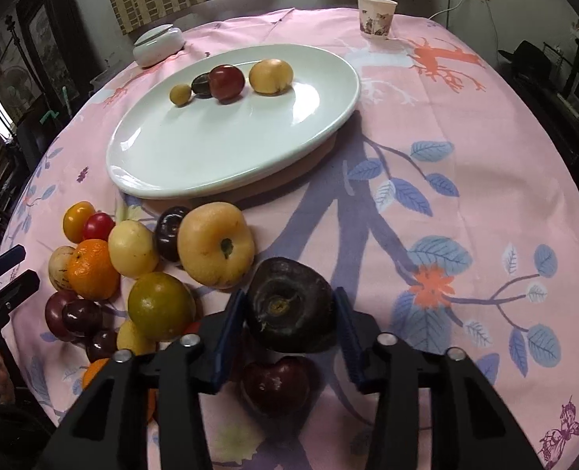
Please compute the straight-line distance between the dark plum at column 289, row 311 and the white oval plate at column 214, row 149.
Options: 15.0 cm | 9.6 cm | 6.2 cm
15.0 cm
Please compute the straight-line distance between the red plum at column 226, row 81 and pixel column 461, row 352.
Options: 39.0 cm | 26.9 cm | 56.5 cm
26.9 cm
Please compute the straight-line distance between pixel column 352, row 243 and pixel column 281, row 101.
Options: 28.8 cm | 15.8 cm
15.8 cm
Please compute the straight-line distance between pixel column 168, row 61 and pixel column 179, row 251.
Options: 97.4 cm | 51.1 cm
51.1 cm
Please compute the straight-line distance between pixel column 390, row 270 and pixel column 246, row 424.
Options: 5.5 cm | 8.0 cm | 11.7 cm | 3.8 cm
11.7 cm
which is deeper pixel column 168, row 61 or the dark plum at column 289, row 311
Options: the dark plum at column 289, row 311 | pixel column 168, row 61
pixel column 168, row 61
